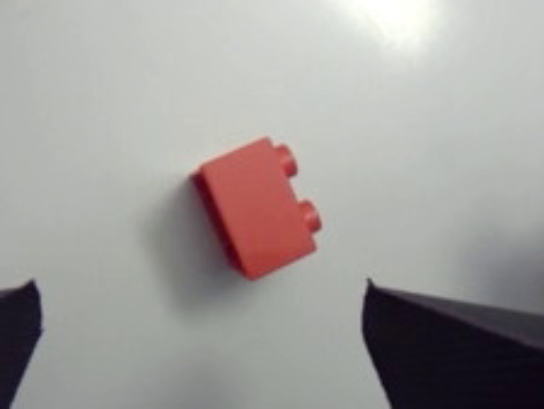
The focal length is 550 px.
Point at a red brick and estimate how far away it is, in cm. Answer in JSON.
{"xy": [259, 211], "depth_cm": 13.3}
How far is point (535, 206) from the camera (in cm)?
17.5
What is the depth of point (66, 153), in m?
0.161
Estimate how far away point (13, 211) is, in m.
0.158
